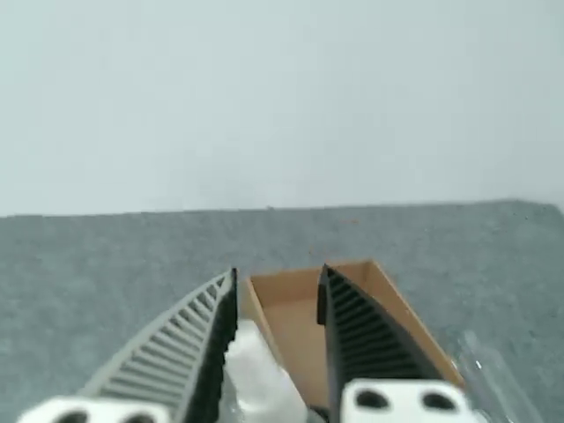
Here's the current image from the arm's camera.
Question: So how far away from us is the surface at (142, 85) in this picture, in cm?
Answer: 43.2 cm

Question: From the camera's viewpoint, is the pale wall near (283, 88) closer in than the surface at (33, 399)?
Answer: No

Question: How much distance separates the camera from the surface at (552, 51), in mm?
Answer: 548 mm

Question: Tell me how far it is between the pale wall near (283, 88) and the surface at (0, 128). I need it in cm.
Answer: 30.9 cm

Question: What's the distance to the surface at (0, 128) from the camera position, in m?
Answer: 0.418 m

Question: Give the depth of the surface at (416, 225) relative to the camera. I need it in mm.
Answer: 611 mm

